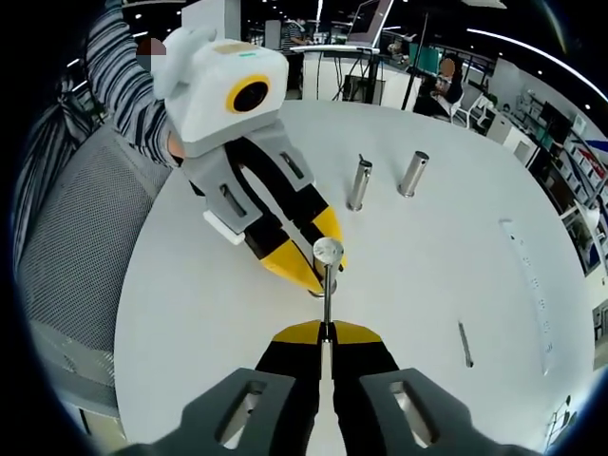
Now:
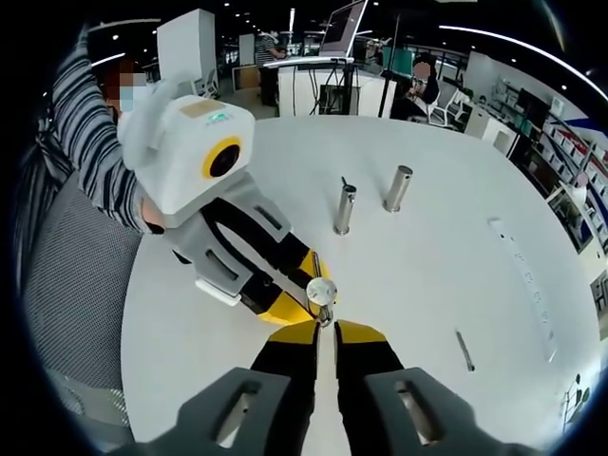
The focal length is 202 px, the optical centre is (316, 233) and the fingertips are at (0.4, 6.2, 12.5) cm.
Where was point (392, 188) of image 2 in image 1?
[408, 173]
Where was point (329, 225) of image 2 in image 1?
[342, 200]
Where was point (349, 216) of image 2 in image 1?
[363, 192]
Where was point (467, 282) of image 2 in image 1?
[473, 275]
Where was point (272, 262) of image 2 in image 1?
[286, 211]
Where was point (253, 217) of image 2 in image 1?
[276, 161]
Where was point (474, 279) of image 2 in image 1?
[480, 274]
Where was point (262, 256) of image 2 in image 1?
[278, 202]
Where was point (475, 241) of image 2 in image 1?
[485, 238]
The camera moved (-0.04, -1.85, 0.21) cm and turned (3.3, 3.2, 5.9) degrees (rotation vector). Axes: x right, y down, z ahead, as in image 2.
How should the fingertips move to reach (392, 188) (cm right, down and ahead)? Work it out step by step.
Same point in image 1: (408, 173)
Lens distortion: too large to triangulate
Depth ≈ 24.1 cm
Right of the camera ≈ 9.8 cm
Down from the camera ≈ -5.7 cm
From the fingertips = (right, down, depth) - fingertips = (9.8, -5.7, 24.1) - (0.4, 6.2, 12.5) = (9.4, -11.9, 11.6) cm
Would the fingertips close on that exact spot? no
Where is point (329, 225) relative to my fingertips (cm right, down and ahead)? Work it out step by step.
Same point in image 1: (342, 200)
Lens distortion: small
Without the rotation = (342, 200) rotated by (-3.3, -3.2, -5.9) degrees = (328, 210)
Parallax in y = 210 - 225 = -15 px
Pixels from centre = 210 - 233 = -23 px
Depth = (focal length * move down - pixels from centre * move ahead) / parallax = (202 * (-1.85) - (-23) * 0.21) / (-15) = (-373.7 - (-4.83)) / (-15) = -368.87 / (-15) = 24.6 cm
Right of the camera = (x - centre x) * depth / focal length = (329 - 316) * 24.6 / 202 = 1.6 cm
Down from the camera = (y - centre y) * depth / focal length = (225 - 233) * 24.6 / 202 = -1.0 cm
From the fingertips = (right, down, depth) - fingertips = (1.6, -1.0, 24.6) - (0.4, 6.2, 12.5) = (1.2, -7.2, 12.1) cm
Would the fingertips close on that exact spot? no
